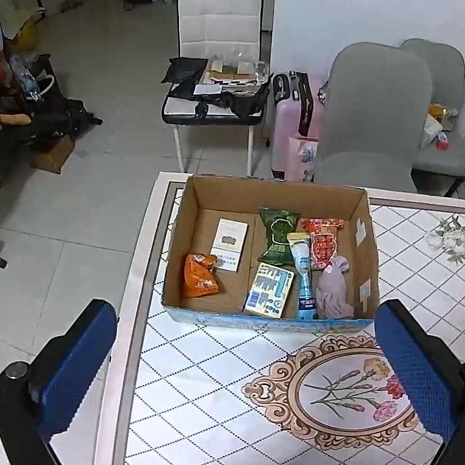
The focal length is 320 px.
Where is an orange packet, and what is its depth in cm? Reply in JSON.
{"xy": [199, 275], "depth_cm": 54.9}
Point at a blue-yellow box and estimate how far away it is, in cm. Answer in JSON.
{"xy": [268, 289], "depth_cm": 54.0}
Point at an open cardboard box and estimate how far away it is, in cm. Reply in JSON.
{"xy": [183, 229], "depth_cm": 58.0}
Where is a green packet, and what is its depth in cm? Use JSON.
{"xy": [277, 234], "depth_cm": 60.3}
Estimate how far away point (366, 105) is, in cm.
102.9
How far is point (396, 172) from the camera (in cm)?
114.6
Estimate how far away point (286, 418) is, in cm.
46.1
